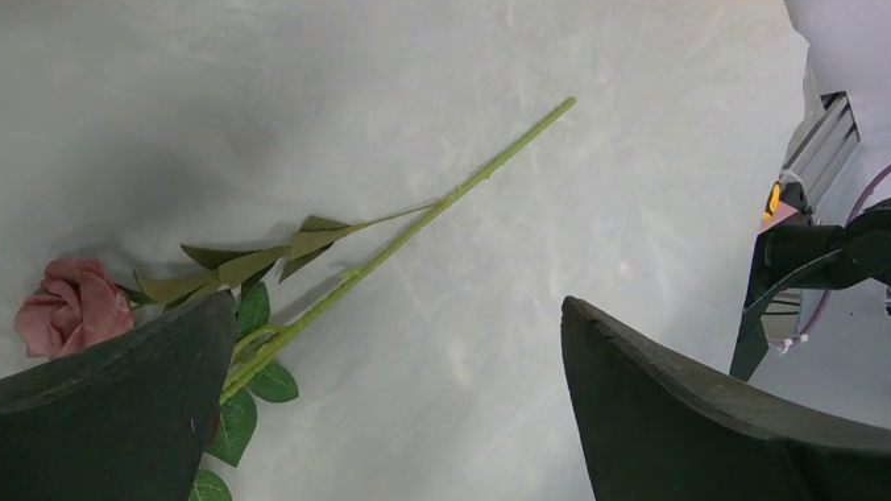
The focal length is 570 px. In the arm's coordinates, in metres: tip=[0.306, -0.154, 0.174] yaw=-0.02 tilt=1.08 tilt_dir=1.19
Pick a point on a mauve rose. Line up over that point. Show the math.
Mauve rose: at (77, 313)
Going straight down, the gripper lands at: (231, 297)
Gap right in the picture ≈ -0.068 m
Gap up in the picture ≈ -0.005 m
Picture right, in the arm's axes = (cos(yaw), sin(yaw)) = (cos(-0.02), sin(-0.02)) = (1.000, -0.020)
Picture up, in the arm's axes = (-sin(yaw), cos(yaw)) = (0.020, 1.000)
Move = gap right × picture right + gap up × picture up = -0.068 × (1.000, -0.020) + (-0.005) × (0.020, 1.000) = (-0.068, -0.004) m
Goal = tip + move = (0.306, -0.154) + (-0.068, -0.004) = (0.238, -0.158) m
Length of the move = √((-0.068)² + (-0.004)²) = 0.068 m
Lined up already (within 0.02 m)? 0.068 ≥ 0.02, so no
